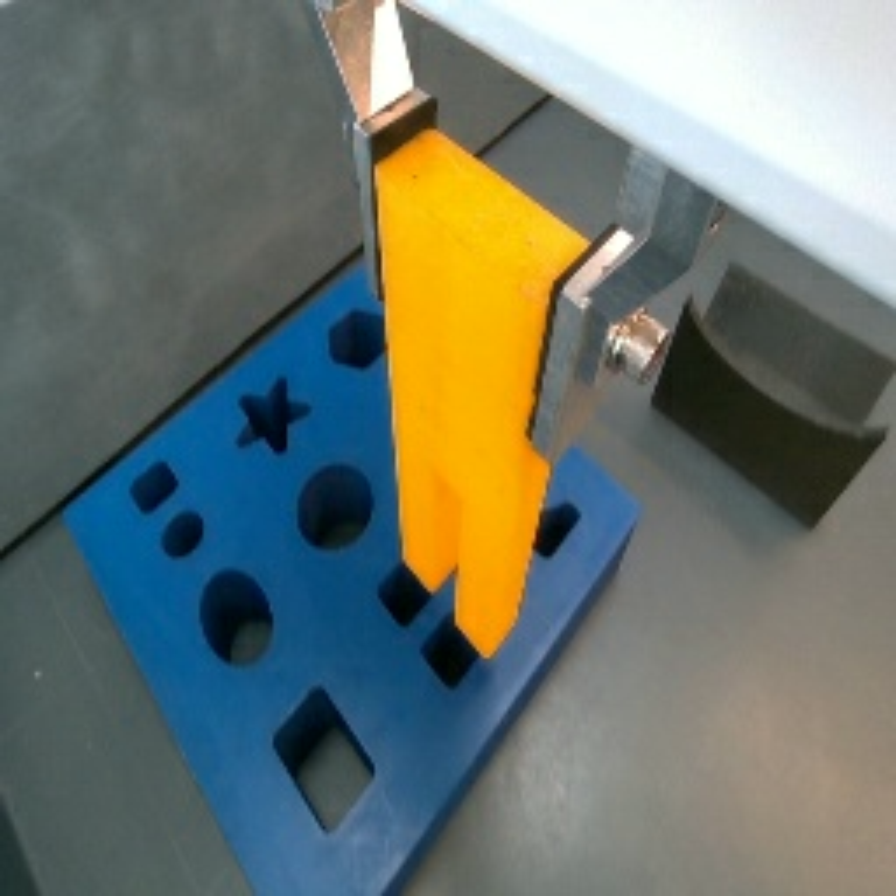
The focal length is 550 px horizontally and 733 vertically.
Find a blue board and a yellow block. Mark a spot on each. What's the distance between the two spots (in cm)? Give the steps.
Blue board: at (246, 558), depth ≈ 28.4 cm
Yellow block: at (470, 267), depth ≈ 12.5 cm
Offset in the image plane ≈ 12.9 cm
Depth offset = 28.4 - 12.5 = 15.9 cm
Total distance = √(offset in the image plane² + depth offset²) = √(12.9² + 15.9²) = 20.5 cm
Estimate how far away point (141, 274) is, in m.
0.375
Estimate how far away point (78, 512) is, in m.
0.298
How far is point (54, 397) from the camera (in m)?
0.350
